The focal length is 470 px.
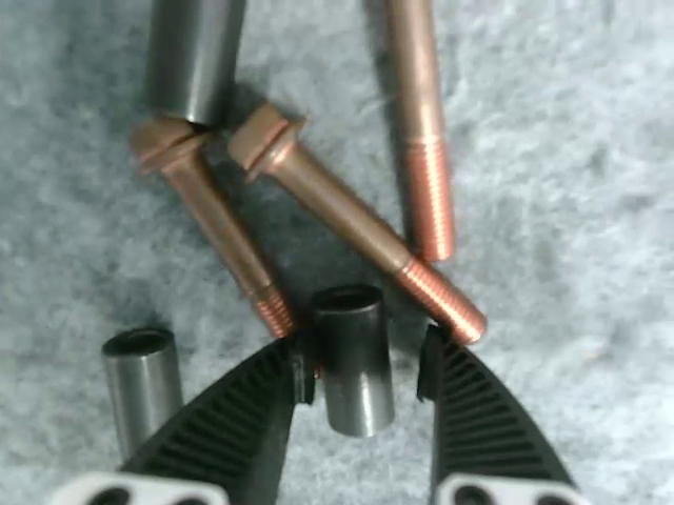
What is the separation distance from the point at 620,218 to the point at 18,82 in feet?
0.475

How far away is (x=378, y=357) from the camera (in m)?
0.111

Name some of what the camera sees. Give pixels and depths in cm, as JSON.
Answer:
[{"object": "upright dark sleeve", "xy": [355, 361], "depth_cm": 10.9}]

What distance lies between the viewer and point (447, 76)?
0.104m

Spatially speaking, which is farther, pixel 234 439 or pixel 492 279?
pixel 492 279

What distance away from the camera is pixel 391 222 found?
11.5cm

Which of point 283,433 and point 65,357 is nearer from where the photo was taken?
point 283,433

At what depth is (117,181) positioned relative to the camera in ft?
0.387

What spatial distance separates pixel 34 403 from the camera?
0.142 m

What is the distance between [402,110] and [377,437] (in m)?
0.089

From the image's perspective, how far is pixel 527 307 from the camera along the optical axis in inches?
4.67

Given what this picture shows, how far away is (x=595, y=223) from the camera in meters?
0.111

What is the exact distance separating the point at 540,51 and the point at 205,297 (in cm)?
9.9

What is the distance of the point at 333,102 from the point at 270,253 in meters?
0.040

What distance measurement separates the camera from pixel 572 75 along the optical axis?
4.00 inches

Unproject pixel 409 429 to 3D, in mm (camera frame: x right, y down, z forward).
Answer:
(17, 49, 133)

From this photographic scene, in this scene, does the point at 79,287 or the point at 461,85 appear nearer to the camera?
the point at 461,85

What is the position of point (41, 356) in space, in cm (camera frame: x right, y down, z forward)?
(-8.8, 3.0, 13.6)
